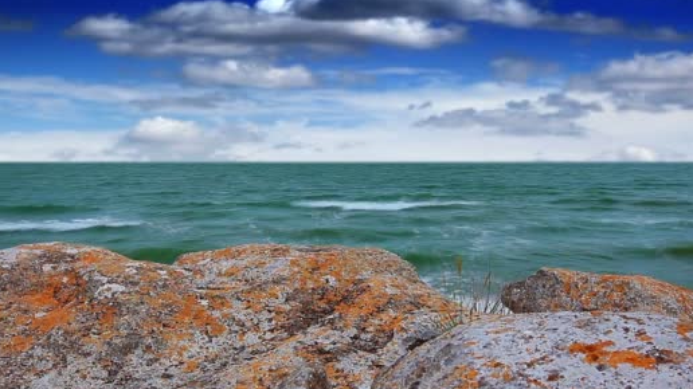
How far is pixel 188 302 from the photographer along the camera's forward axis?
458 centimetres

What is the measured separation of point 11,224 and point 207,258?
3733cm

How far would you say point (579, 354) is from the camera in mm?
2901

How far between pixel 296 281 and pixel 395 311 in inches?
41.2

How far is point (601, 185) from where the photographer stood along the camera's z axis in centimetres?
7488

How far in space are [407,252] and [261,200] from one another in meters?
30.2

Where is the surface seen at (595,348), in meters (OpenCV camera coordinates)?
(1.31, 0.81, 2.93)

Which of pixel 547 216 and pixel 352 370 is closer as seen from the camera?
pixel 352 370

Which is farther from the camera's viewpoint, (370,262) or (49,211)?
(49,211)

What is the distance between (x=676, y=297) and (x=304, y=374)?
4.51 m

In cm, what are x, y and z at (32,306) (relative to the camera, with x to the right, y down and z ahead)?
(-258, 92, 447)

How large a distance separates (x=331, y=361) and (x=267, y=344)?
67 centimetres

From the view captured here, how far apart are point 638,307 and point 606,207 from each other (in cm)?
4377

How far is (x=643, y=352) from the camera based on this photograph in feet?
9.33

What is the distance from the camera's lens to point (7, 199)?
179 ft

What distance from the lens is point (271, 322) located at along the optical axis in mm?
4492

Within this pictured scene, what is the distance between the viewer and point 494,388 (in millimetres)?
2779

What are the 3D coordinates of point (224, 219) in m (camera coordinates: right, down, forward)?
(-8.49, 1.74, 38.26)

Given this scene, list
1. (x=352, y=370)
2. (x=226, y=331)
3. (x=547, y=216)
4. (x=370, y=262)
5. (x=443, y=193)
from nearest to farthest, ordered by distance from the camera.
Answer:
(x=352, y=370)
(x=226, y=331)
(x=370, y=262)
(x=547, y=216)
(x=443, y=193)

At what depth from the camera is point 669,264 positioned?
23.0m

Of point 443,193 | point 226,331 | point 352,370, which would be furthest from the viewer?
point 443,193

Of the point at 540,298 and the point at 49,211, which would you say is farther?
the point at 49,211

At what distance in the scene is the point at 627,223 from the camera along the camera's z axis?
1376 inches
